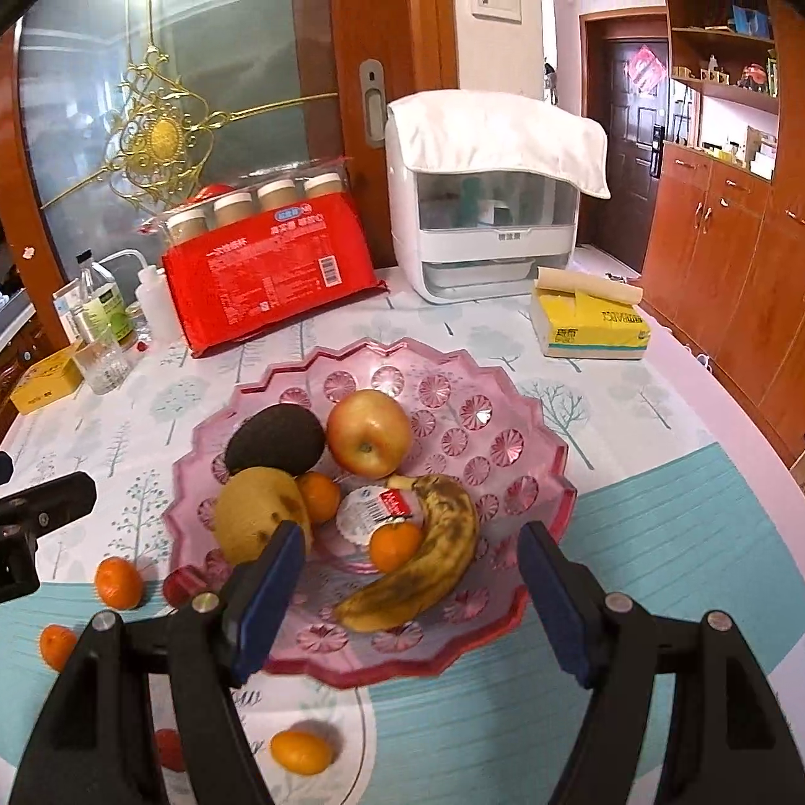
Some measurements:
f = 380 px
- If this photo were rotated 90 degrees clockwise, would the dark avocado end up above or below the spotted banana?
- Above.
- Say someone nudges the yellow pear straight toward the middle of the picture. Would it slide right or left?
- Right.
